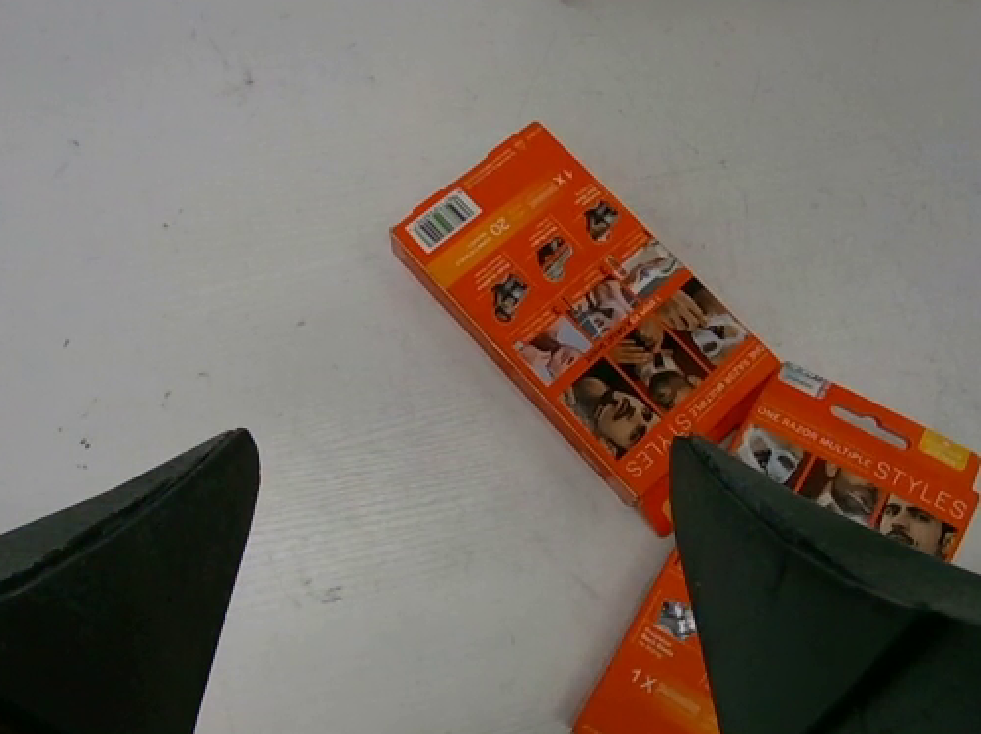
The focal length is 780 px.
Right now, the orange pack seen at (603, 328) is 23 centimetres from the gripper tips.
